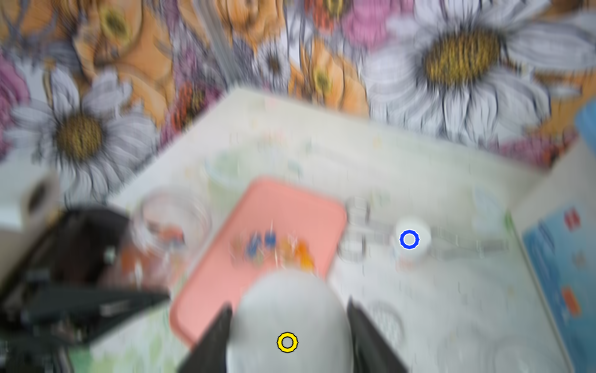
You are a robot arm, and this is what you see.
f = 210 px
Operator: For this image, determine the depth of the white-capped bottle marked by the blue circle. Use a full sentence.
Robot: The distance from the camera to the white-capped bottle marked by the blue circle is 26.8 cm.
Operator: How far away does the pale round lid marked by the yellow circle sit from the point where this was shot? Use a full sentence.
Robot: The image puts the pale round lid marked by the yellow circle at a depth of 8.0 cm.
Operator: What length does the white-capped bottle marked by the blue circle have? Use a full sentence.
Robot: Tip to tip, the white-capped bottle marked by the blue circle measures about 7.4 cm.
